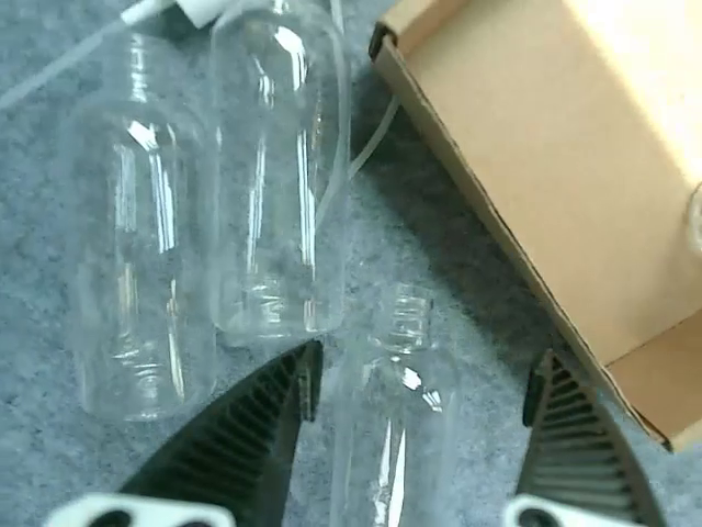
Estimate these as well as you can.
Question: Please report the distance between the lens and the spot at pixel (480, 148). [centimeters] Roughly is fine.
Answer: 17 cm

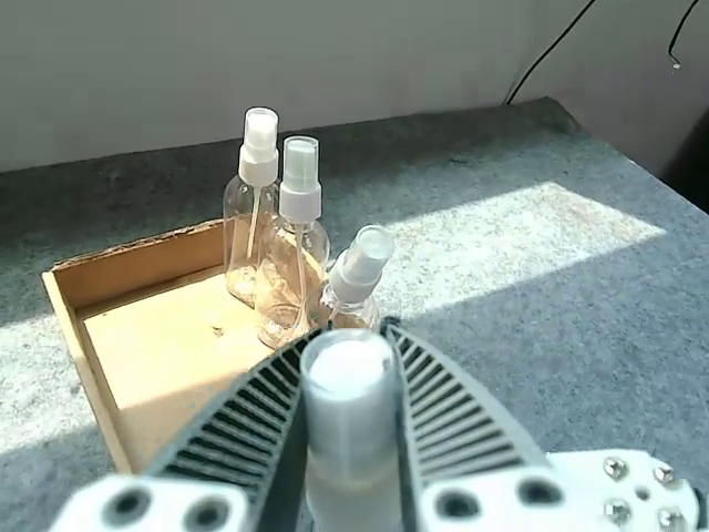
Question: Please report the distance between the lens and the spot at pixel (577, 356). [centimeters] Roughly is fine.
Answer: 38 cm

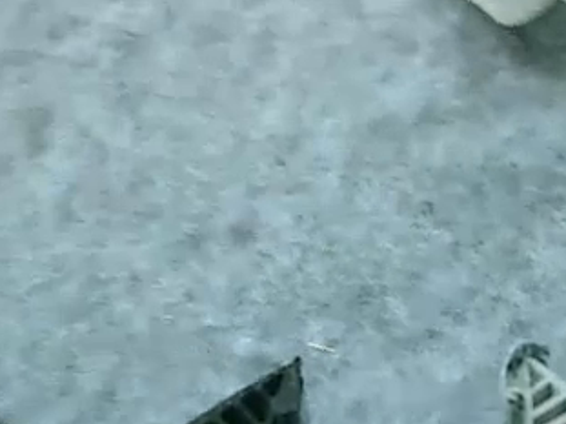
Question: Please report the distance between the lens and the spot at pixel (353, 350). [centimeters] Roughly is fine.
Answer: 16 cm

